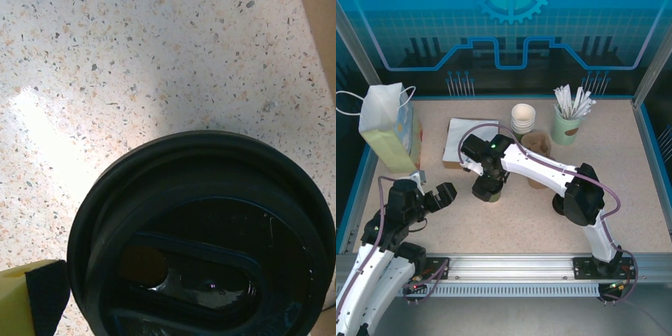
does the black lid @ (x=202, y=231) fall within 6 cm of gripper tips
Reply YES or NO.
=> YES
